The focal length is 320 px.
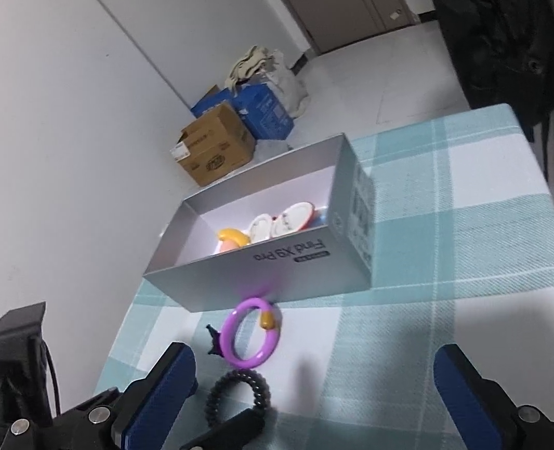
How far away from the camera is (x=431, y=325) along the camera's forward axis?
15.4 cm

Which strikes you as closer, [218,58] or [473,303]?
[473,303]

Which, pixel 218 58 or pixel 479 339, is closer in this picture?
pixel 479 339

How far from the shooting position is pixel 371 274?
0.663 ft

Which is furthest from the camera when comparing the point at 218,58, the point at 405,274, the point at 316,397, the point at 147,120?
the point at 218,58

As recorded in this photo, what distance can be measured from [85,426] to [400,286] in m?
0.178

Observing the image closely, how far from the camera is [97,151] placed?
1018 millimetres

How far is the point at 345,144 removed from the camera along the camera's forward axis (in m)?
0.220

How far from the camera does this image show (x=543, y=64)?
256 mm

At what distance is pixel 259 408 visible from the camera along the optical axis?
0.175 m

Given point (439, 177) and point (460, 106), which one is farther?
point (460, 106)

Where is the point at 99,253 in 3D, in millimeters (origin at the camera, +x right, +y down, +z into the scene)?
(-622, 82, 990)

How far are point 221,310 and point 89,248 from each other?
919 mm

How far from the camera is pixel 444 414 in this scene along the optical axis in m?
0.117

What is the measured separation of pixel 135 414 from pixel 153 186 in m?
1.239

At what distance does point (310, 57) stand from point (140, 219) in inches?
77.94

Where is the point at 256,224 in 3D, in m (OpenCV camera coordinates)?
(-0.019, -0.001, 0.291)

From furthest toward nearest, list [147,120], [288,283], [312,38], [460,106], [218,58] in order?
[312,38] → [218,58] → [147,120] → [460,106] → [288,283]

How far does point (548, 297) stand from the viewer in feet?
0.389

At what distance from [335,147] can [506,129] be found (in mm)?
150

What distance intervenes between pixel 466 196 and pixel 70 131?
1.183 metres

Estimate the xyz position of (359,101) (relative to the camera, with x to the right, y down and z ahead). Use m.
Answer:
(0.367, -0.580, 1.376)

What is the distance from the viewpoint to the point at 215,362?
0.758 ft
